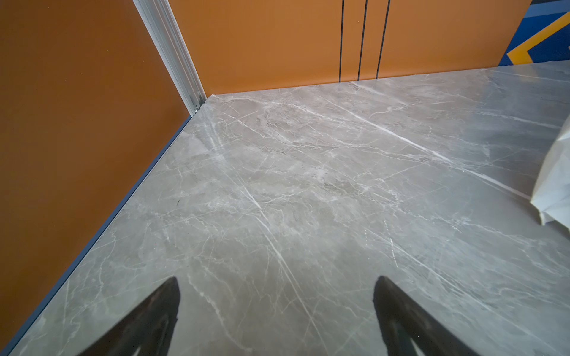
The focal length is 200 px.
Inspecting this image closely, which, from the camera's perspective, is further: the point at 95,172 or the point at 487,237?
the point at 95,172

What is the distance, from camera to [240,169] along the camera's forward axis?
273mm

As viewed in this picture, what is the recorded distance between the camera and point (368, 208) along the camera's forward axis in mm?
200

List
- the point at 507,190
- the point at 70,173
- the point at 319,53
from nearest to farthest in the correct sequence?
the point at 507,190 < the point at 70,173 < the point at 319,53

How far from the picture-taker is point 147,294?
18.2 cm

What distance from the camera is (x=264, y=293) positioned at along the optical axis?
0.542ft

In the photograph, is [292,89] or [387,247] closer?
[387,247]

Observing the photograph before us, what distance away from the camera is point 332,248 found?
7.09 inches

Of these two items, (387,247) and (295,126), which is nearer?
(387,247)

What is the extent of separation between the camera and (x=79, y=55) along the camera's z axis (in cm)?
26.6

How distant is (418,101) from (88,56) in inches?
19.03

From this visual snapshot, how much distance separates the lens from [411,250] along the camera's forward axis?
0.167m

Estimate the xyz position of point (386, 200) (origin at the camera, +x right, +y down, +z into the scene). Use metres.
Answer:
(0.109, 0.025, 0.202)

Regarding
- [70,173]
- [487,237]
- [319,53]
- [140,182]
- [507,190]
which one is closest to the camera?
[487,237]

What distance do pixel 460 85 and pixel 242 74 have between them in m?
0.402

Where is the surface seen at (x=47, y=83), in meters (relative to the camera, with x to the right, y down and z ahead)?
(-0.273, -0.101, 0.235)

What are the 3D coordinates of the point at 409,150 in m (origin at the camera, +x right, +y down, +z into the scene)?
(0.159, -0.028, 0.242)

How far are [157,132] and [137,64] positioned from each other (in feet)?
0.368

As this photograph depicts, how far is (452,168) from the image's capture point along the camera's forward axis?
21.5 centimetres

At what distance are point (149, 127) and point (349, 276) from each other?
38.3 centimetres

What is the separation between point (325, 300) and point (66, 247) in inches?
11.46

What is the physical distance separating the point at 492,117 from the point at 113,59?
545 millimetres

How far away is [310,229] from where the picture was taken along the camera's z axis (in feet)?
0.644
